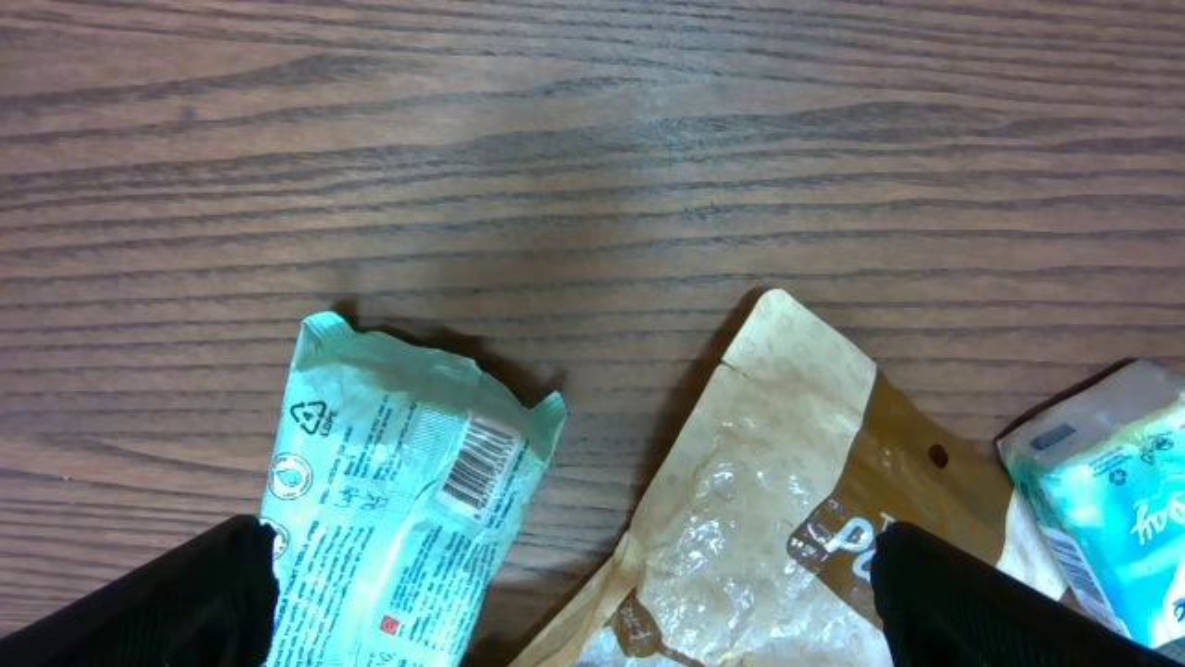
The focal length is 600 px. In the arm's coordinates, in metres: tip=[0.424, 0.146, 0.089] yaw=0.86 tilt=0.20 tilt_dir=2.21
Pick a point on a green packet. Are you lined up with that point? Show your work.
Green packet: pixel (413, 447)
Where the gripper would land: (574, 374)
Gap right in the picture: about -0.045 m
Gap up in the picture: about -0.015 m
Picture right, in the arm's axes = (cos(yaw), sin(yaw)) = (cos(0.86), sin(0.86)) = (0.652, 0.758)
Picture up, in the arm's axes = (-sin(yaw), cos(yaw)) = (-0.758, 0.652)
Move = gap right * picture right + gap up * picture up = -0.045 * (0.652, 0.758) + (-0.015) * (-0.758, 0.652) = (-0.018, -0.044) m
New position = tip + move = (0.424, 0.146) + (-0.018, -0.044) = (0.406, 0.102) m
Length of the move = sqrt((-0.018)^2 + (-0.044)^2) = 0.048 m
Lined up (within 0.02 m)? 0.048 >= 0.02, so no
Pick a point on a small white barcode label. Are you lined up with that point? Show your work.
Small white barcode label: pixel (491, 441)
Where the gripper would land: (574, 374)
Gap right in the picture: about -0.024 m
Gap up in the picture: about -0.014 m
Picture right, in the arm's axes = (cos(yaw), sin(yaw)) = (cos(0.86), sin(0.86)) = (0.652, 0.758)
Picture up, in the arm's axes = (-sin(yaw), cos(yaw)) = (-0.758, 0.652)
Move = gap right * picture right + gap up * picture up = -0.024 * (0.652, 0.758) + (-0.014) * (-0.758, 0.652) = (-0.005, -0.027) m
New position = tip + move = (0.424, 0.146) + (-0.005, -0.027) = (0.419, 0.119) m
Length of the move = sqrt((-0.005)^2 + (-0.027)^2) = 0.027 m
Lined up (within 0.02 m)? 0.027 >= 0.02, so no
